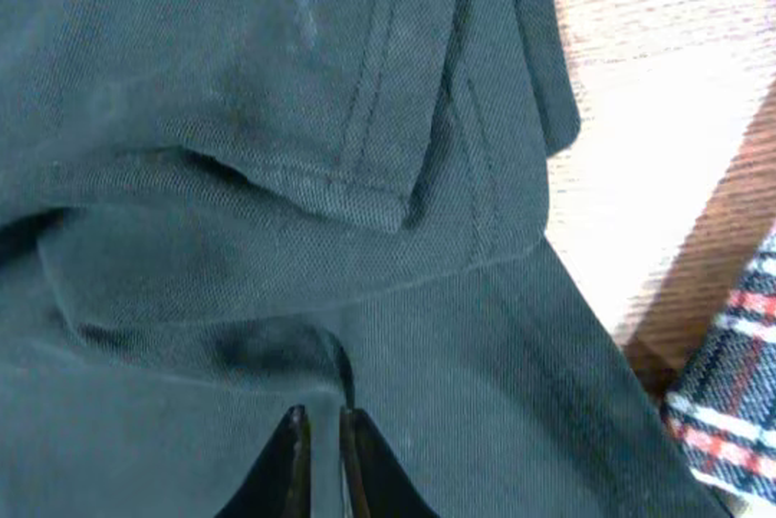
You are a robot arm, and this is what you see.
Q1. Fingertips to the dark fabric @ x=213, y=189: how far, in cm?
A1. 7.0 cm

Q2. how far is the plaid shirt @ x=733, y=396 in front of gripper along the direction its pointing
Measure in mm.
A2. 13 mm

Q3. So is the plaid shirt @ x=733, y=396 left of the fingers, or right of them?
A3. right

